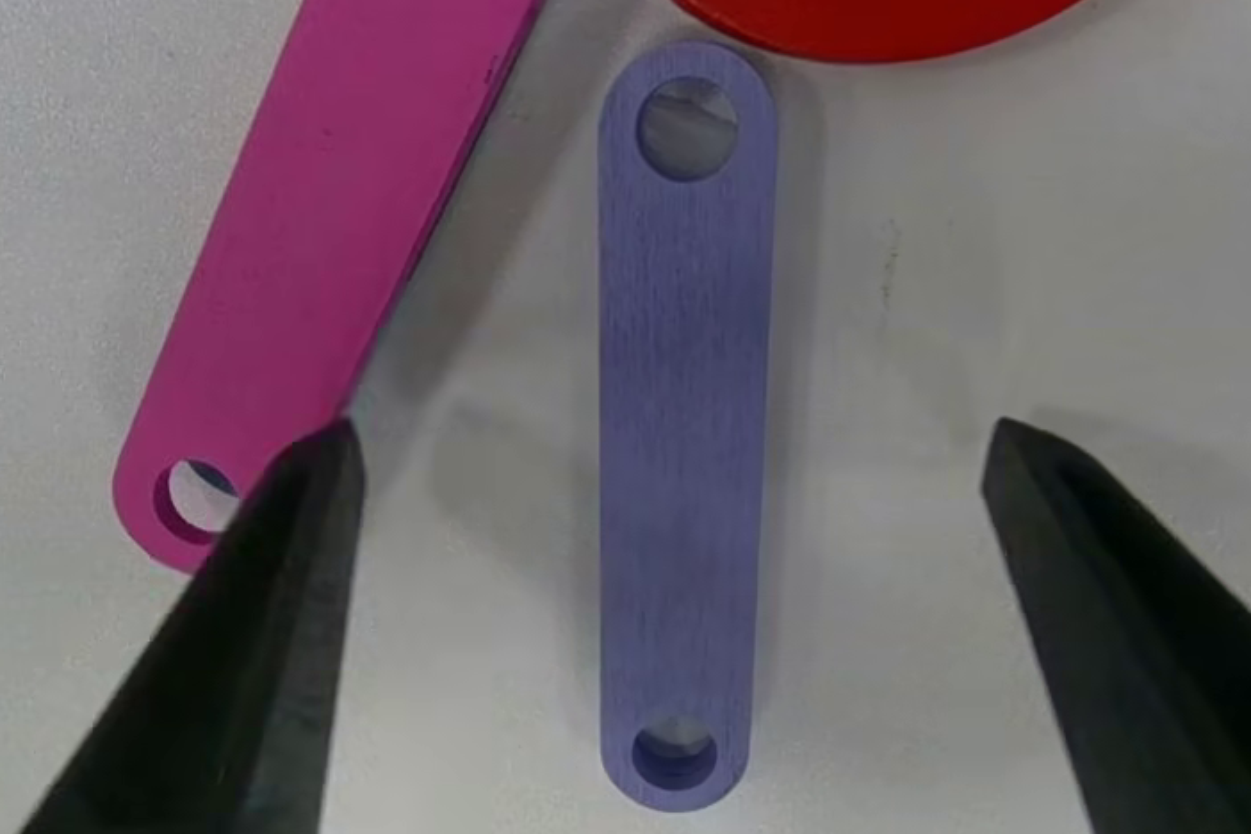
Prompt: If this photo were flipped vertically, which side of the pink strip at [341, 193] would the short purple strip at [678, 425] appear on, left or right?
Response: right

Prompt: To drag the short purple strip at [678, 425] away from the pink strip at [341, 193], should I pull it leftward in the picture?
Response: no

